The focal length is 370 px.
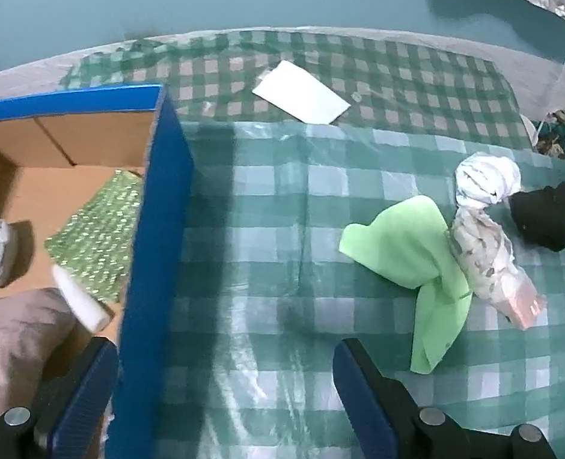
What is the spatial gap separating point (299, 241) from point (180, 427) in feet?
0.575

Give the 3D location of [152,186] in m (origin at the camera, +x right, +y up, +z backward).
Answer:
(-0.075, 0.026, -0.204)

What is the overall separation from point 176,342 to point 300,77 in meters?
0.664

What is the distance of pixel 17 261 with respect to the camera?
27.9cm

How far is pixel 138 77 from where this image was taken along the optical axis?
0.778 metres

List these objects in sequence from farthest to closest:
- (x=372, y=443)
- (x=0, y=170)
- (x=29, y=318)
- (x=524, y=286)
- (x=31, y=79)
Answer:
1. (x=31, y=79)
2. (x=0, y=170)
3. (x=524, y=286)
4. (x=29, y=318)
5. (x=372, y=443)

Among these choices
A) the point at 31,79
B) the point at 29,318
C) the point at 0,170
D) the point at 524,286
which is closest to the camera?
the point at 29,318

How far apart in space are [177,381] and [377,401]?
0.214 metres

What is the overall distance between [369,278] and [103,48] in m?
0.845

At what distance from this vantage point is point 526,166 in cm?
34.6

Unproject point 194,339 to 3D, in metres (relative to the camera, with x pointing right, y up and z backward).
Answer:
(-0.066, -0.085, -0.268)

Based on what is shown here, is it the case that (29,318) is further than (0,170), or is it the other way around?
(0,170)

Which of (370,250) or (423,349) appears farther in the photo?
(370,250)

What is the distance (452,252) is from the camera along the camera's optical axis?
0.946 ft

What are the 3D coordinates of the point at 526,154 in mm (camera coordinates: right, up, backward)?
(286, 87, -352)

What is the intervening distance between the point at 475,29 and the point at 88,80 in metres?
0.989

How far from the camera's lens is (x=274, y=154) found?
0.330m

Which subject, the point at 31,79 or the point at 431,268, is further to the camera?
the point at 31,79

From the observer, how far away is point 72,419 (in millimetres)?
68

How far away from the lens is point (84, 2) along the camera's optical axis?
2.024 ft

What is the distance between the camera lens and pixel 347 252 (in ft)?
0.981

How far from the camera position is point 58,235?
260mm

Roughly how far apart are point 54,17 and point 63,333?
78.4 cm
